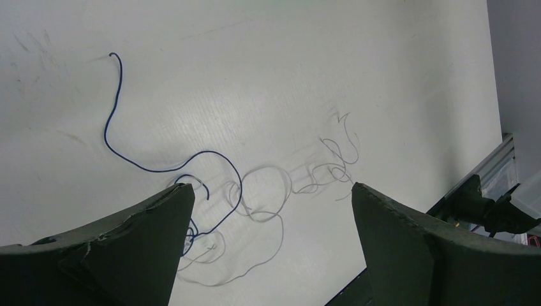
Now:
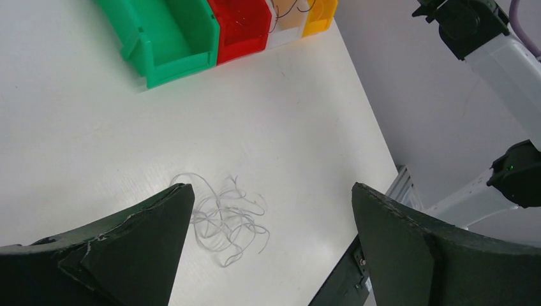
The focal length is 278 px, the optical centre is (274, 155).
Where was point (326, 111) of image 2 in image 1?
[441, 54]
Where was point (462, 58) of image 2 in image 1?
moved
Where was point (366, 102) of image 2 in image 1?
[487, 50]
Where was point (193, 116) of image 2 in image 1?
[304, 34]
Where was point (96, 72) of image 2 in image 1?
out of view
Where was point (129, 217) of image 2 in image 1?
on the gripper
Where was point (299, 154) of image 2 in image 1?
[403, 98]
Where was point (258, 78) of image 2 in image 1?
[376, 1]
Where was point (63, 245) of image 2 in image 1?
on the gripper
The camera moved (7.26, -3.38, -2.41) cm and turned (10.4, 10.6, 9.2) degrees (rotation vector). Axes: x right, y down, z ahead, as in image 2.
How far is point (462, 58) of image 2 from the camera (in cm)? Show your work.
Same point in image 1: it moved, so can't triangulate
Depth ≈ 35.8 cm
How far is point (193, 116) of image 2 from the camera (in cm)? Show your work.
Same point in image 1: (304, 34)
Lens distortion: small
Corrected for the turn = (304, 34) rotated by (-10.4, -10.6, -9.2) degrees = (238, 91)
Disparity in x = 238 − 193 = 45 px
Pixels from centre = 238 − 274 = -36 px
Depth = (focal length × move right − pixels from centre × move ahead) ÷ disparity = (278 × 7.26 − (-36) × (-2.41)) ÷ 45 = (2018.28 − 86.76) ÷ 45 = 1931.52 ÷ 45 = 42.9 cm
